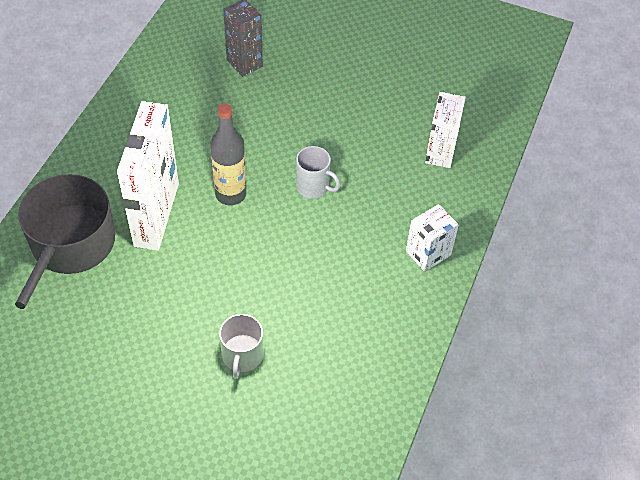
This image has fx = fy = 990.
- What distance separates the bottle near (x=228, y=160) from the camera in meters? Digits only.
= 2.23
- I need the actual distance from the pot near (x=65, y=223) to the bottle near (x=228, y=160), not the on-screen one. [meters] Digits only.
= 0.42
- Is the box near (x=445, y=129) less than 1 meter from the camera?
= Nope
